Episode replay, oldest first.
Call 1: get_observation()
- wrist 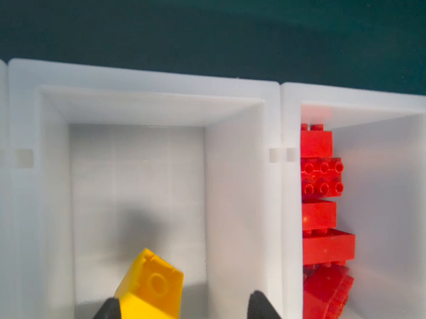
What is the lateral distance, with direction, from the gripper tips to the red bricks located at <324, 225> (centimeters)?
right: 11.6
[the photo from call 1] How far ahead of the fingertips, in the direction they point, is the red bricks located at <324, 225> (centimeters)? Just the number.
9.0
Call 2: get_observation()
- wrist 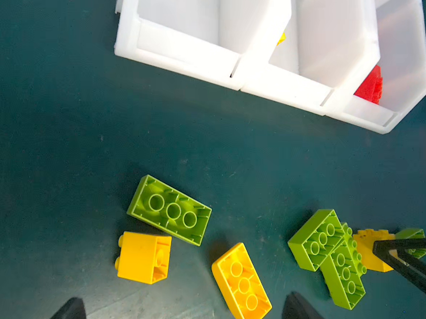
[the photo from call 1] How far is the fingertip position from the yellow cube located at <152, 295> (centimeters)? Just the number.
2.7
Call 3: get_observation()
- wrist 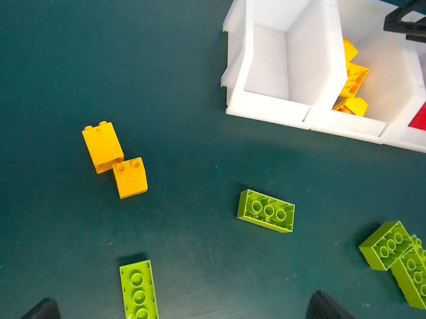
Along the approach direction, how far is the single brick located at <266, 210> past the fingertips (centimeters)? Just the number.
18.3
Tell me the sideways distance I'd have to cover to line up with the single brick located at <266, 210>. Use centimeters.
right: 10.9
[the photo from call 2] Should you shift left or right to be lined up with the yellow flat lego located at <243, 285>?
right
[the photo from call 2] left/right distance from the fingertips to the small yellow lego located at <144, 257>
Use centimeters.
left: 2.5
